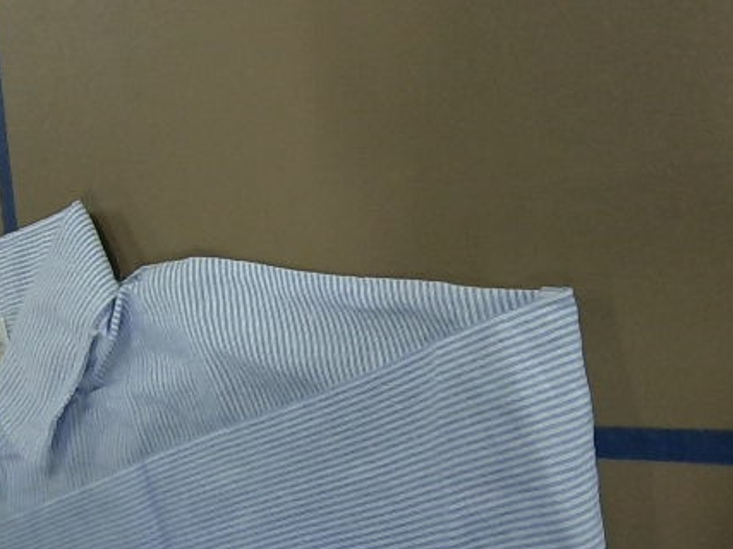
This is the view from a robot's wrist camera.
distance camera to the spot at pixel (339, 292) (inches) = 11.1
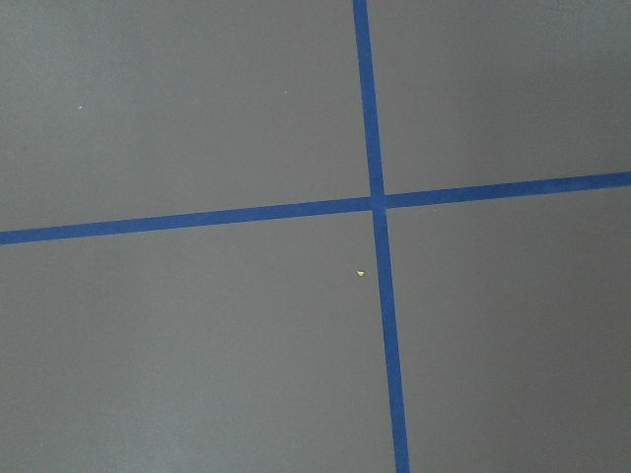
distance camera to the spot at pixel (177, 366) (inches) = 13.6
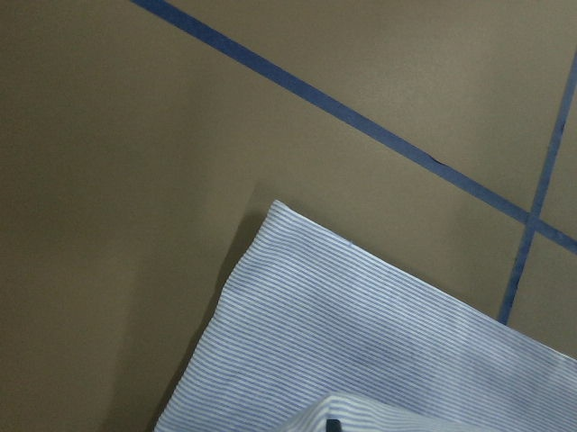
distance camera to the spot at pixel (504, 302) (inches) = 11.9
